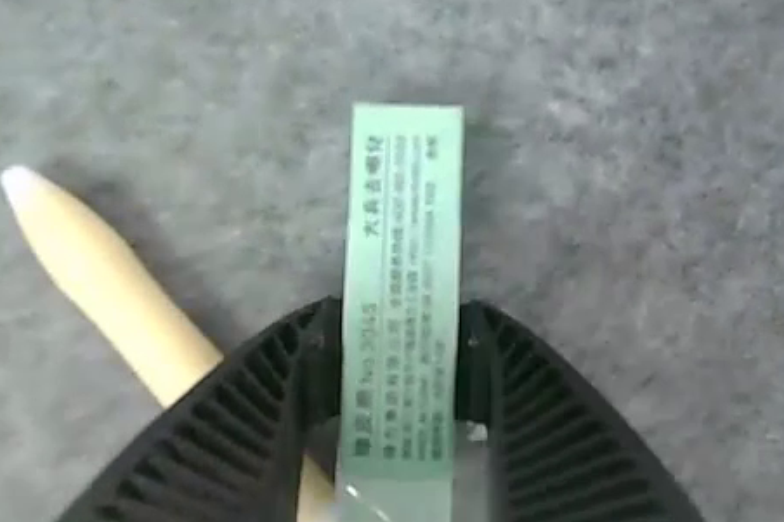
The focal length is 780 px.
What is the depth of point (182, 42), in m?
0.127
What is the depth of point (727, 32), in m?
0.140
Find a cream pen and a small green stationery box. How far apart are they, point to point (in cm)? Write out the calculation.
Cream pen: pixel (98, 276), depth: about 11.6 cm
Small green stationery box: pixel (403, 304), depth: about 11.7 cm
Difference in the image plane: about 4.5 cm
Depth difference = 11.7 - 11.6 = 0.1 cm
Distance = sqrt(difference in the image plane^2 + depth difference^2) = sqrt(4.5^2 + 0.1^2) = 4.5 cm
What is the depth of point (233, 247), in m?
0.126
